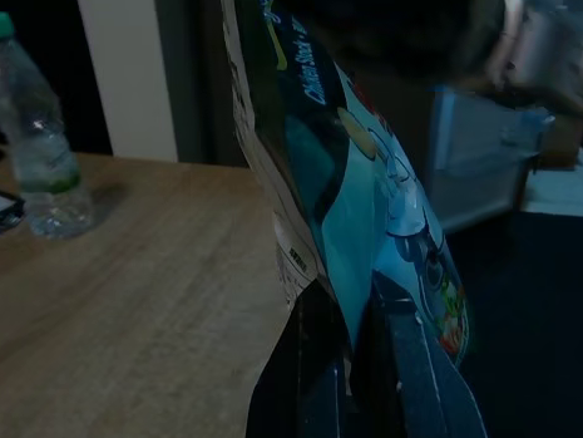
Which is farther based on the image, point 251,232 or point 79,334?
point 251,232

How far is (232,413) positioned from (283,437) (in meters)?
0.28

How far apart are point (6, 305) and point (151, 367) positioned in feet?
0.51

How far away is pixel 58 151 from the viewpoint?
1.610 feet

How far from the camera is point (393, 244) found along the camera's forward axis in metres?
0.12

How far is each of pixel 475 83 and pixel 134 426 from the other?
0.28 meters

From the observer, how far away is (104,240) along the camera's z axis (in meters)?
0.52

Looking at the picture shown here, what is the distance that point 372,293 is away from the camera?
0.09m

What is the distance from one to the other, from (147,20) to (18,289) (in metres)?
0.55

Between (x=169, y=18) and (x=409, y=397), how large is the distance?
92.4 centimetres

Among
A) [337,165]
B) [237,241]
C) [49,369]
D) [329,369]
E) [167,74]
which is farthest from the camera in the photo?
[167,74]

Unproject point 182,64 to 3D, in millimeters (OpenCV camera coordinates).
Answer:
(-197, -278, 941)

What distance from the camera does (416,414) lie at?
0.07 metres

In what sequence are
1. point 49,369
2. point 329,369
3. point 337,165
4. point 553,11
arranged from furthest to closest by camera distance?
point 49,369 > point 553,11 > point 337,165 > point 329,369

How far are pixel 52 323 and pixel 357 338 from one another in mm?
388

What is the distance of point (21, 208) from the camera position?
0.56m

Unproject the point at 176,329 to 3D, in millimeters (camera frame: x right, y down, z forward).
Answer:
(-89, 86, 398)

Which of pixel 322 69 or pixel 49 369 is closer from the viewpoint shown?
pixel 322 69

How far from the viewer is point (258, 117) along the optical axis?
90 mm

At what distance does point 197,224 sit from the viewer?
1.781 ft

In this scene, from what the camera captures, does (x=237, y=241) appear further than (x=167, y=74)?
No

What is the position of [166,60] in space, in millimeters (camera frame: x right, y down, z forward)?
(-214, -269, 891)

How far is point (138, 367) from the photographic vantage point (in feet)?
1.20
